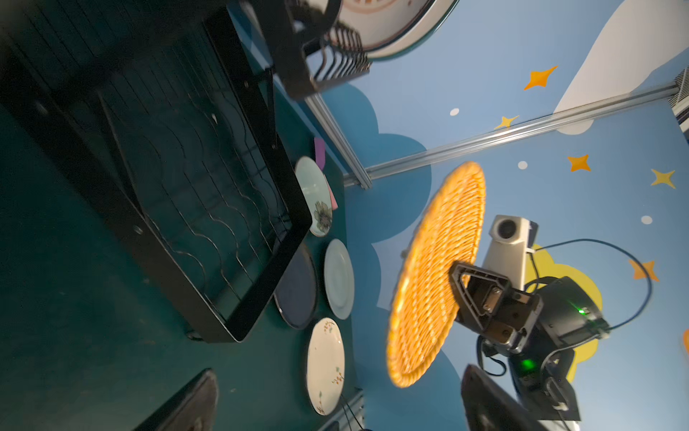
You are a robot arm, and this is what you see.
How far above or below the gripper's pointing line does the black dish rack at pixel (x=130, y=90) sit in the in-hand camera, in inches? Round it. Return JSON. Use signs: + is down. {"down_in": -4}
How far is the fingertip position from the orange woven plate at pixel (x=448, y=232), in inches? Round it. Return JSON. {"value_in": 7}
How far do the fingertips need to slide left or right to match up with the black dish rack at pixel (x=130, y=90), in inches? Round it. Return JSON. Positive means right. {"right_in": -9}
After going 4.5 in forward, am I still short of the black dish rack at pixel (x=130, y=90)? Return JSON. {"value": true}
